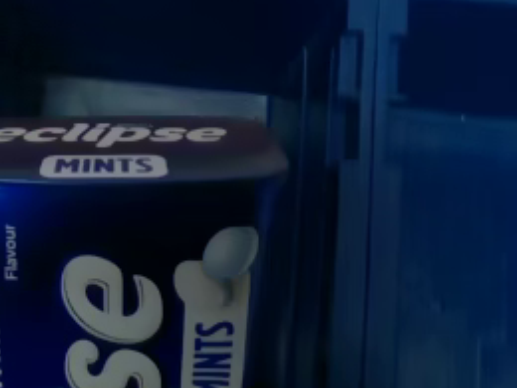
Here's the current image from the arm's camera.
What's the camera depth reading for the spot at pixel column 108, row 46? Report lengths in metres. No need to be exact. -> 0.19 metres
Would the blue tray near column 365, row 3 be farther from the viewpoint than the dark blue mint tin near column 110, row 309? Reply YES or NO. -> YES
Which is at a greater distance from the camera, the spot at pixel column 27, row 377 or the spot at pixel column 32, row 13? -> the spot at pixel column 32, row 13
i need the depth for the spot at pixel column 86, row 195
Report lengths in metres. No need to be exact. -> 0.06 metres
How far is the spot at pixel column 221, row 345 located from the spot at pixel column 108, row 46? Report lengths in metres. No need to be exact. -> 0.15 metres
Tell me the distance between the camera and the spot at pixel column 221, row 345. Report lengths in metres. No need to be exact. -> 0.06 metres
